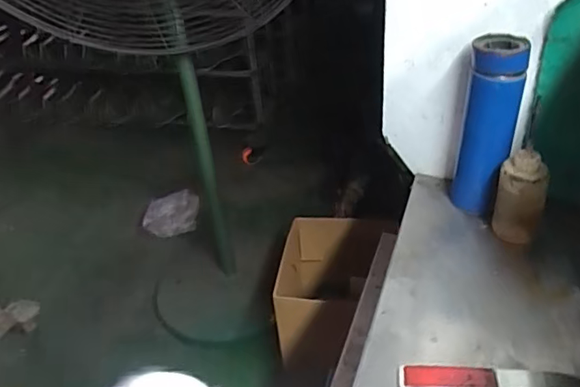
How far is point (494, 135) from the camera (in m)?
0.595
